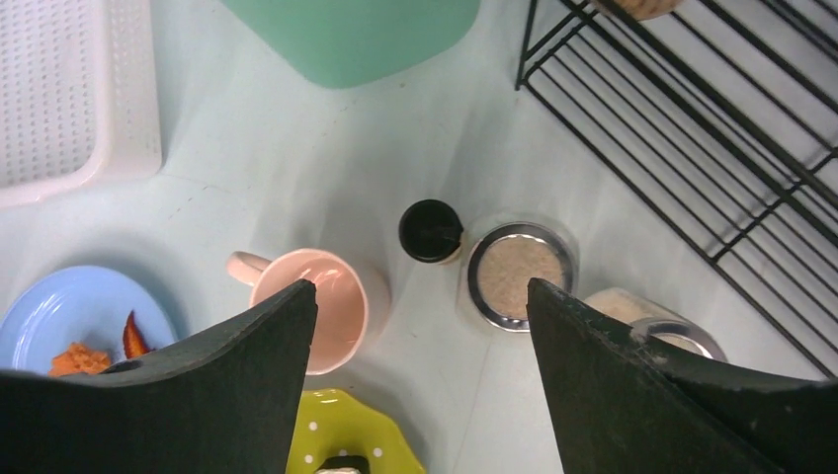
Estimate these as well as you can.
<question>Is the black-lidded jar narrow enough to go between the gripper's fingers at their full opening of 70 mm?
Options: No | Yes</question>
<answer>Yes</answer>
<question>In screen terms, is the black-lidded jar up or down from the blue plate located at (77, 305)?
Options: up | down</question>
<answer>up</answer>
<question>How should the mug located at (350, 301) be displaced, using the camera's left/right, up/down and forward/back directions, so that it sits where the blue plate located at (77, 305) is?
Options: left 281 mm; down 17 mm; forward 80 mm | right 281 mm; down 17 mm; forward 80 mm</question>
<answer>left 281 mm; down 17 mm; forward 80 mm</answer>
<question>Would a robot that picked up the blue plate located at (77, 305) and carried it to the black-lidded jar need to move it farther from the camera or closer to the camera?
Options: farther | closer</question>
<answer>closer</answer>
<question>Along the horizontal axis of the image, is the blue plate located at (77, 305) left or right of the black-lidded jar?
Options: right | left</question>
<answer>left</answer>
